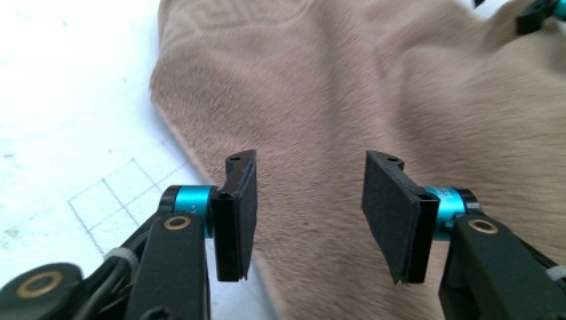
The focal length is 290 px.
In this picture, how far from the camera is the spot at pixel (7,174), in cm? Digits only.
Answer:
16.7
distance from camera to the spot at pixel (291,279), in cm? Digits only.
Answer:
14.4
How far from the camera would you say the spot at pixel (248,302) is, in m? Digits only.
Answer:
0.137
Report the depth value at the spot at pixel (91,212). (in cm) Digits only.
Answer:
15.7
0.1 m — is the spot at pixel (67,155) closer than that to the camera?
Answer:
No.
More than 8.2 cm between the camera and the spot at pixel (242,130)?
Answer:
Yes.
